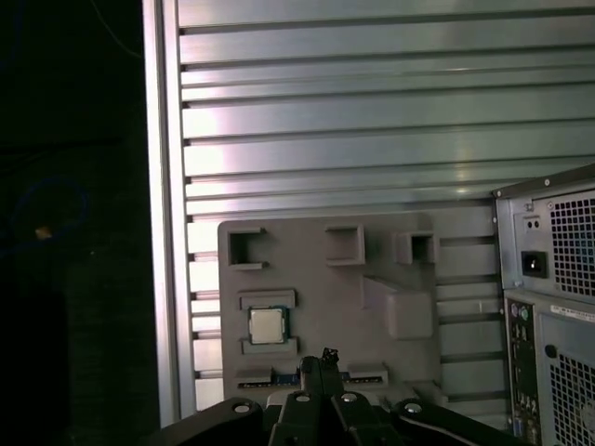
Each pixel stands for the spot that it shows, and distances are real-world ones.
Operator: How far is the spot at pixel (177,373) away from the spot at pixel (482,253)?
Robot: Around 34.2 centimeters, point to point.
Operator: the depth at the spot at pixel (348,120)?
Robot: Its depth is about 38.7 centimeters.
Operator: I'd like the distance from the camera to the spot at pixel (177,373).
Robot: I'd estimate 38.1 centimeters.
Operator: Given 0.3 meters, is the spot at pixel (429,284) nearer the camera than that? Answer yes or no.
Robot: No.
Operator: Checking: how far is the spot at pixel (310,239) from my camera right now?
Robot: It's 37.4 centimeters away.
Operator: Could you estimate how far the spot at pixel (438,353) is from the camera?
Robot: Around 37.1 centimeters.
